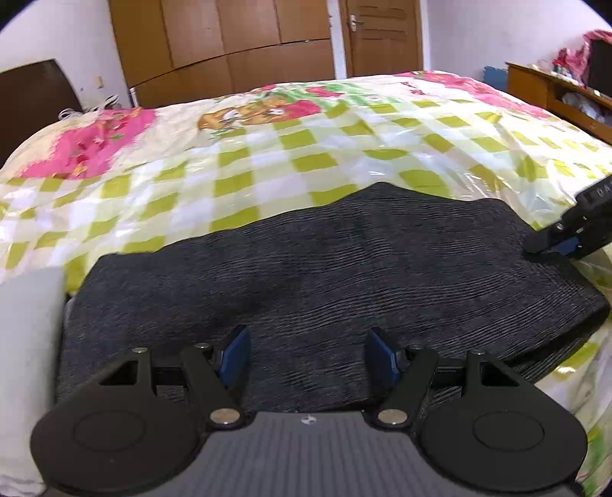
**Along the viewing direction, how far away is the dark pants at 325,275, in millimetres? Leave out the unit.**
194

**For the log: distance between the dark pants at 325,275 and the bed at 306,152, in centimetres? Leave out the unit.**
26.6

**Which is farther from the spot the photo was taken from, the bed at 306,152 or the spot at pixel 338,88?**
spot at pixel 338,88

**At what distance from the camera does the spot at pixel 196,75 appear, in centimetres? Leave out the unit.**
168.6

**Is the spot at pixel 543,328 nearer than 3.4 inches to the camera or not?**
Nope.

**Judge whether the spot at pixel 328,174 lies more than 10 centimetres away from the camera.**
Yep.

